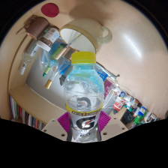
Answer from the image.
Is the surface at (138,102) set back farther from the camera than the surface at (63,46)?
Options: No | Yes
Yes
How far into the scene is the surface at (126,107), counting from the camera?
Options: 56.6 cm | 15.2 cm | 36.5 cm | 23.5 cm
56.6 cm
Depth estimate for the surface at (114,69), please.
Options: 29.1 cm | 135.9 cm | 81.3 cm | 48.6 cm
29.1 cm
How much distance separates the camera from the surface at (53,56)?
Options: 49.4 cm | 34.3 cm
34.3 cm
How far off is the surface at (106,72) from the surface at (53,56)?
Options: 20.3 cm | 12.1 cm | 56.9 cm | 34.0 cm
34.0 cm
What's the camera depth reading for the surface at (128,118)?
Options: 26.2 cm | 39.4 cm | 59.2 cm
59.2 cm
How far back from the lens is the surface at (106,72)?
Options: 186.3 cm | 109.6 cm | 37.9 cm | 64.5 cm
37.9 cm
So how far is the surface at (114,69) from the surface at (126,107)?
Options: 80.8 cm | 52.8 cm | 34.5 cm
52.8 cm
